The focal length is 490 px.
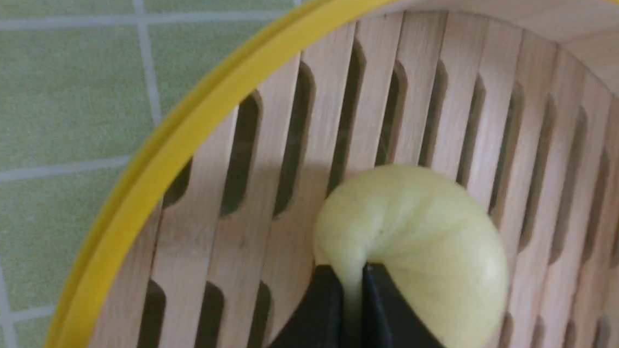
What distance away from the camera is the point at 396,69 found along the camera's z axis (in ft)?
0.473

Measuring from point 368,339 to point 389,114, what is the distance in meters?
0.072

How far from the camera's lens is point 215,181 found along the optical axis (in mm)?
124

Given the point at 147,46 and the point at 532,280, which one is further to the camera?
the point at 532,280

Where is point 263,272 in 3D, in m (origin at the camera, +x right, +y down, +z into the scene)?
(-0.012, 0.026, 0.132)

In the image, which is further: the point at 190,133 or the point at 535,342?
the point at 535,342

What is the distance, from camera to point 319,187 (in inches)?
5.33

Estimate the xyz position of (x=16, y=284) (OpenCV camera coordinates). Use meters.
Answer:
(-0.081, 0.030, 0.139)

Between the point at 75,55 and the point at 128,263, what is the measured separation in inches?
2.35

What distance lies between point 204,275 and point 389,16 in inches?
3.38

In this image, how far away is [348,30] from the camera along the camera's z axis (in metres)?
0.132

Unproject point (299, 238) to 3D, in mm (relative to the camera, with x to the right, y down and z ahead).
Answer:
(-3, 18, 135)

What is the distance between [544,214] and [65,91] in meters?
0.156

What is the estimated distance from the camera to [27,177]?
0.448ft

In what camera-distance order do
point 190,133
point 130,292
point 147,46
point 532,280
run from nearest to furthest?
1. point 190,133
2. point 130,292
3. point 147,46
4. point 532,280

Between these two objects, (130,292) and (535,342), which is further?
(535,342)

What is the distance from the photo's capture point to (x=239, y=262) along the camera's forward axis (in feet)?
0.424

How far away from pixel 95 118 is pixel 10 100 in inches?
0.83

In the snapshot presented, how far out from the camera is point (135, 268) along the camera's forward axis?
12.1 centimetres

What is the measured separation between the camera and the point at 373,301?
0.312 ft

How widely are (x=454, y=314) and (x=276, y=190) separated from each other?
54 millimetres

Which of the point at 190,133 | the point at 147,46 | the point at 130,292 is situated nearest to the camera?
the point at 190,133

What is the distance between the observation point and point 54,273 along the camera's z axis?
141 millimetres
